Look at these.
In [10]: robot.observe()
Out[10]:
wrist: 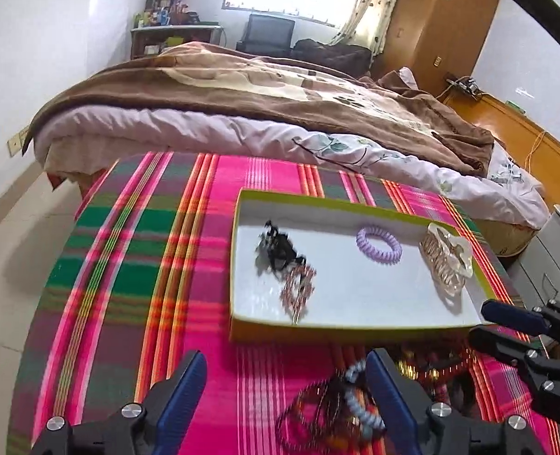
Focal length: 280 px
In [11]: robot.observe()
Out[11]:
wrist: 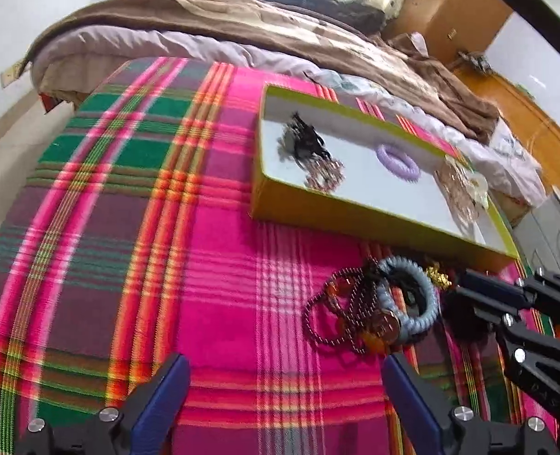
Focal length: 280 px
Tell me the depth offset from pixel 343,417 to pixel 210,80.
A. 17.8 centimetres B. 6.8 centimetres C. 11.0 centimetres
A.
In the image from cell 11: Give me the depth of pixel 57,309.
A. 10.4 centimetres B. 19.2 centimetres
A.
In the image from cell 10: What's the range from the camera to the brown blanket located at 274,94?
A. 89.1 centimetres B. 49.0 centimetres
A.
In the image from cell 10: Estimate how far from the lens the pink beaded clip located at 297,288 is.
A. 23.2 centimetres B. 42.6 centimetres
A.
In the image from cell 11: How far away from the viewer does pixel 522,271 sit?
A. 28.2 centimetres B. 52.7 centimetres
A.
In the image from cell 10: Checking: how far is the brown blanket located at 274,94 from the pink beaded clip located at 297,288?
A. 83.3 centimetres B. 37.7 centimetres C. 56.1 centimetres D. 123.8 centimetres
A.
